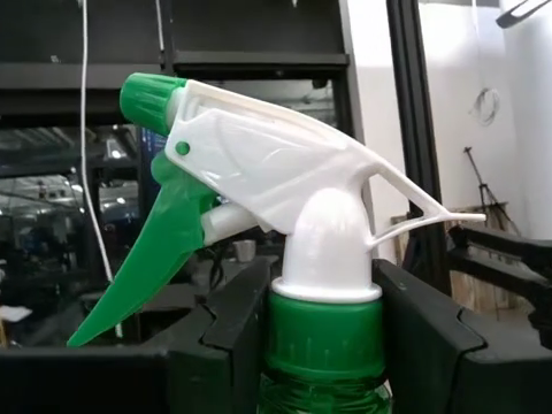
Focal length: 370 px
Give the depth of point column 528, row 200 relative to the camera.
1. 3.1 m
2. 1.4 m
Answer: 1. 3.1 m
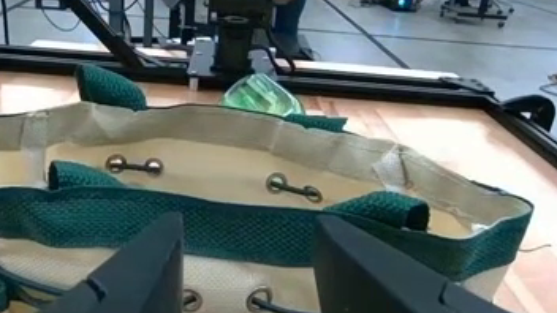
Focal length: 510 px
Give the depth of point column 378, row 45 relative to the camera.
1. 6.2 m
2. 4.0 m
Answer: 2. 4.0 m
